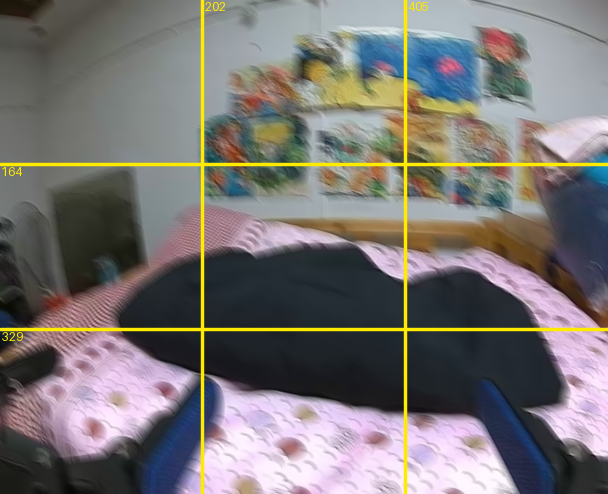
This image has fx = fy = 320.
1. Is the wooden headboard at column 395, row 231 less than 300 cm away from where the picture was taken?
yes
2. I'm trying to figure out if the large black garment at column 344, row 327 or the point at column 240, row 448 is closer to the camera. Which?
point at column 240, row 448
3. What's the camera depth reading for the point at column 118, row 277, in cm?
172.9
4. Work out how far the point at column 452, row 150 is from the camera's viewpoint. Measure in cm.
116.2
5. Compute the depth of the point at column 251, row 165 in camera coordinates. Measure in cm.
137.5
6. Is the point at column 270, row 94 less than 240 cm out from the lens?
yes
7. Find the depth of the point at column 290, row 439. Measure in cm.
22.5
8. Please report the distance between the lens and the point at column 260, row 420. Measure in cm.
24.5
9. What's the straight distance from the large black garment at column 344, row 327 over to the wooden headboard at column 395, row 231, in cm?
102.3
